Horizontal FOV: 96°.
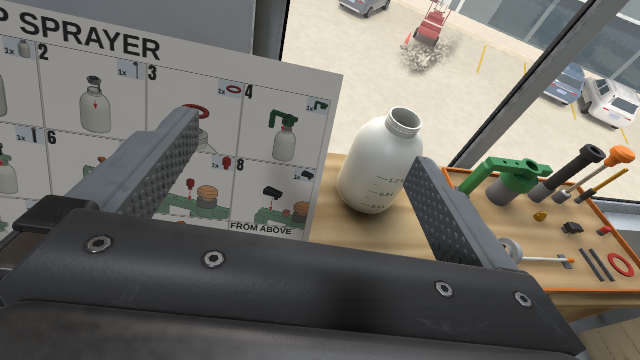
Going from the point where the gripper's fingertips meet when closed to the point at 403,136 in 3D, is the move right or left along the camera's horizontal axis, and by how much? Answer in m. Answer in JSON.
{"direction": "right", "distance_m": 0.133}

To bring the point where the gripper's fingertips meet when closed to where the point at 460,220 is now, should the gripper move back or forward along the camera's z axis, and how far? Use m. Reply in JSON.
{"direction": "back", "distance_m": 0.038}

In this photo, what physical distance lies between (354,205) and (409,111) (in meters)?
0.191

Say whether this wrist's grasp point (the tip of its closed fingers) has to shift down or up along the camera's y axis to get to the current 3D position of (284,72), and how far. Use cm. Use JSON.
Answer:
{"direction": "up", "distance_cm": 10.5}

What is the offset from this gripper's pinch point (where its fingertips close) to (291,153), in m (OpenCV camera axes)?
(-0.030, -0.017, 0.210)

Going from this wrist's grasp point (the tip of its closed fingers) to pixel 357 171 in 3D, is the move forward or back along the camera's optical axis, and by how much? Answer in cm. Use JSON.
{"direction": "forward", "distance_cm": 34.2}

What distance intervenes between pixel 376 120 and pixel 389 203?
0.158m

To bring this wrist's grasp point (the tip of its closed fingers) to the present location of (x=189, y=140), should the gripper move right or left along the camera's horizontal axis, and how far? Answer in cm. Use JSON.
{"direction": "left", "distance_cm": 5.3}

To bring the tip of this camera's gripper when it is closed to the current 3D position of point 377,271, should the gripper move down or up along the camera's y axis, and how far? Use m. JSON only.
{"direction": "down", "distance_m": 0.036}

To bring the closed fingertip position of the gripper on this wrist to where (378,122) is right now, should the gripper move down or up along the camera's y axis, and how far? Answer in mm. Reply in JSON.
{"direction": "up", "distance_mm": 77}

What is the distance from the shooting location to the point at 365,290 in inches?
2.38

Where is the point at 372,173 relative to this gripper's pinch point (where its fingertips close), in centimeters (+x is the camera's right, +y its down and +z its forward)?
(9.0, 0.5, 32.2)

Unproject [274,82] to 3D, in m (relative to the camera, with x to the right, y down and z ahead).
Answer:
(-0.052, -0.110, 0.330)

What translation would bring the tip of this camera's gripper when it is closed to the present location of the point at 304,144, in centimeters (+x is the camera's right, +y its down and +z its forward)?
(-1.4, -2.8, 20.8)

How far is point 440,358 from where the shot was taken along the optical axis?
52 mm

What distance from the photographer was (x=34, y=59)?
29.3 centimetres

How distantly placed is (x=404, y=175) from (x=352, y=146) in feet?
0.328

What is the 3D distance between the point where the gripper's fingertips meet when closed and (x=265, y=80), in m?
0.209

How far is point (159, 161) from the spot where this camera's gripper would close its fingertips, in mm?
72

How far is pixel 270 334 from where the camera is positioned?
0.158ft
